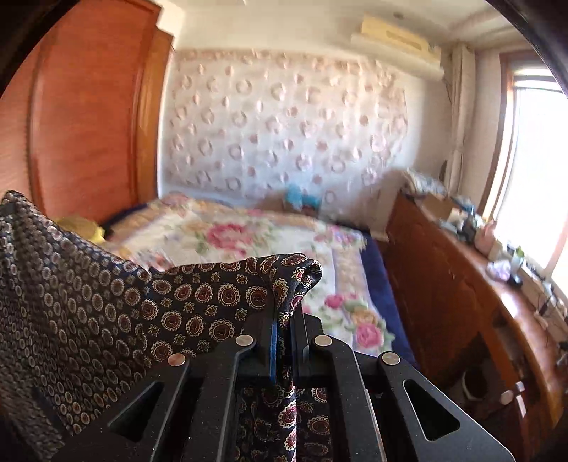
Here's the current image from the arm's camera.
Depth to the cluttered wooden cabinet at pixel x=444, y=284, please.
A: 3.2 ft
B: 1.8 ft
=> A
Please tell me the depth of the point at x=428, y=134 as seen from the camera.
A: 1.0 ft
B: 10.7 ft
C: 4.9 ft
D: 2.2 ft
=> C
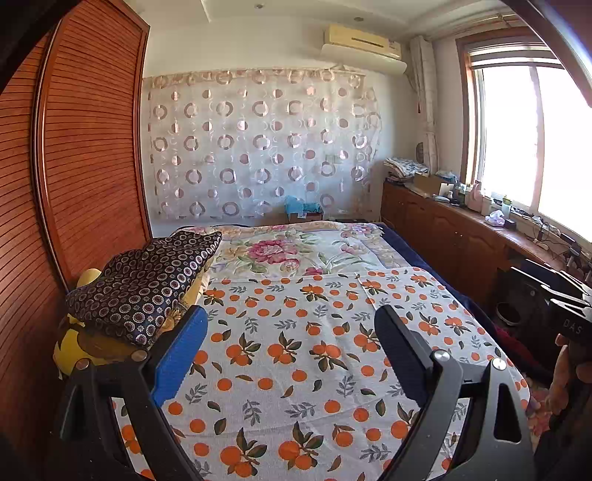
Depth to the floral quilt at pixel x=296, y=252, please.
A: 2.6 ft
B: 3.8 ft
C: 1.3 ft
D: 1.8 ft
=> B
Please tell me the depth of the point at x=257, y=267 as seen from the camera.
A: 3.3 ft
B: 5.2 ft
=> A
